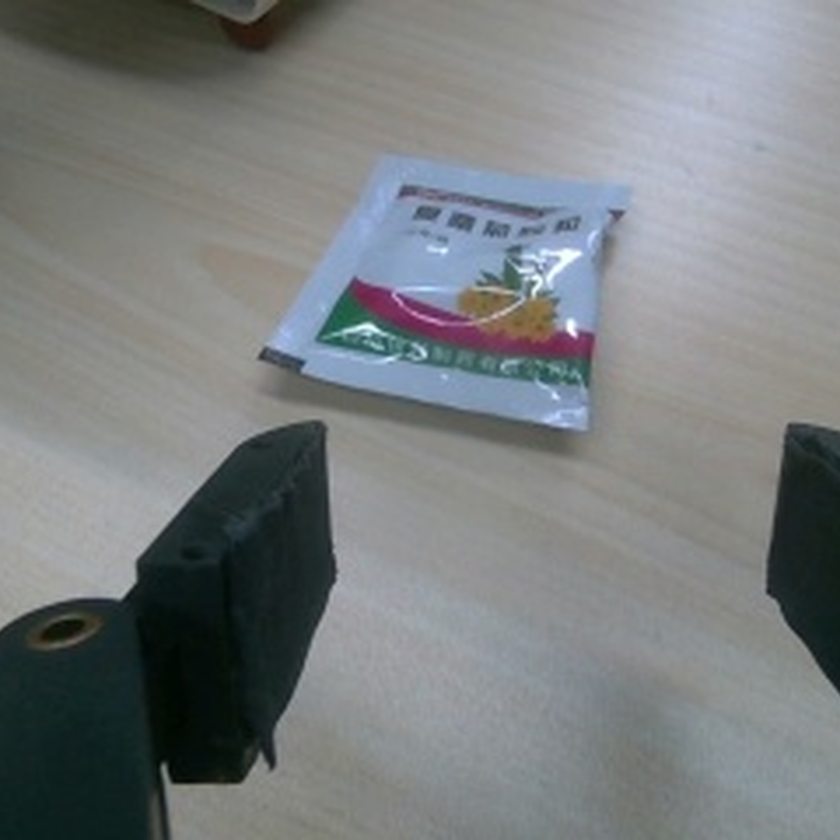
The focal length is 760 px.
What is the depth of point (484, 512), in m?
0.15
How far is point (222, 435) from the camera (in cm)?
15.8
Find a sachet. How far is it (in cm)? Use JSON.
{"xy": [460, 292], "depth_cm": 17.2}
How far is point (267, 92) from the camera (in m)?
0.23
